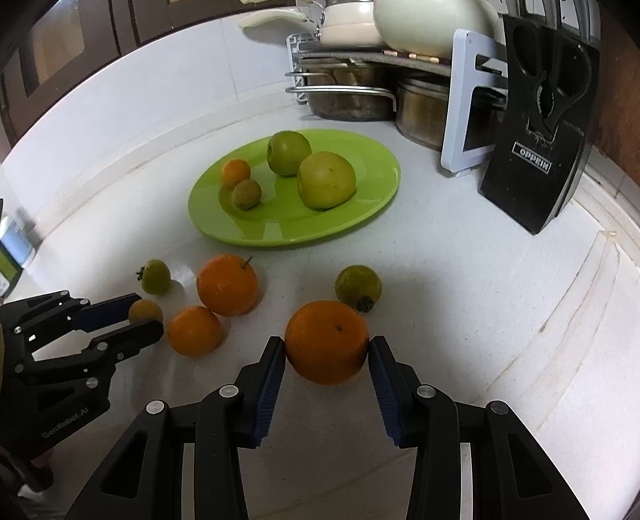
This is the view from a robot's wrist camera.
The orange near (x=326, y=341) to the point at (x=242, y=442), how far? Answer in centimeters. Number only.
5.7
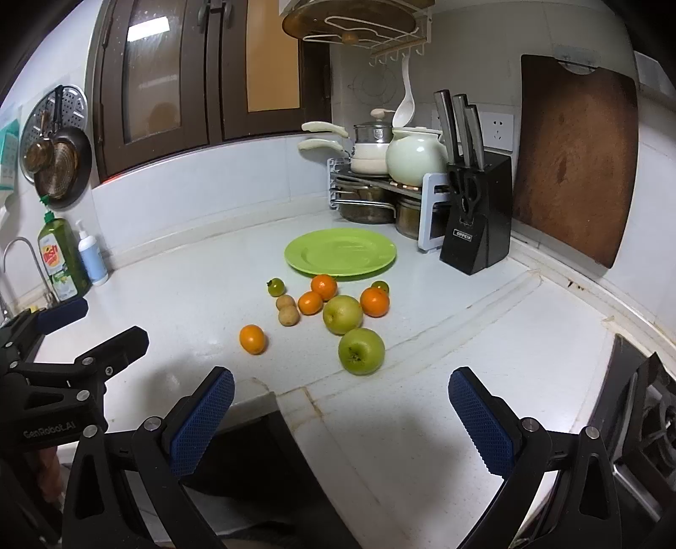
The lone orange near (x=252, y=339) to the plate near (x=340, y=252), how far? Answer in centimeters. Number only.
29.4
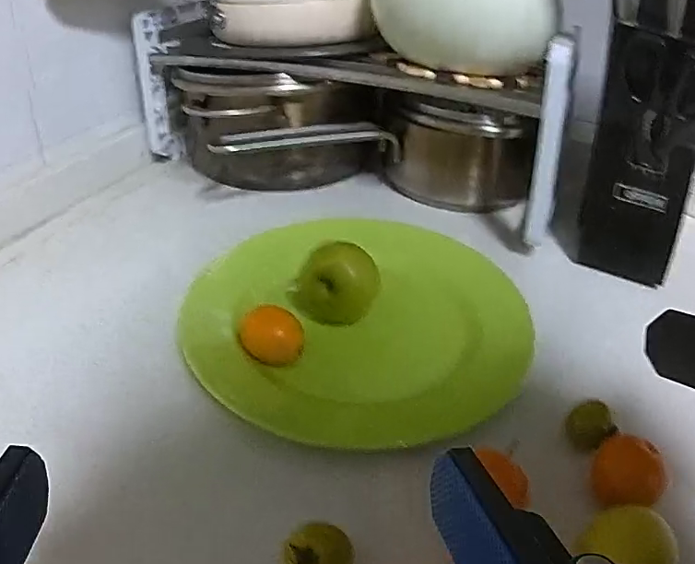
The yellow-green apple near (x=629, y=544) to the green plate near (x=430, y=378), how far? Answer in centimeters. Number only.
15.7
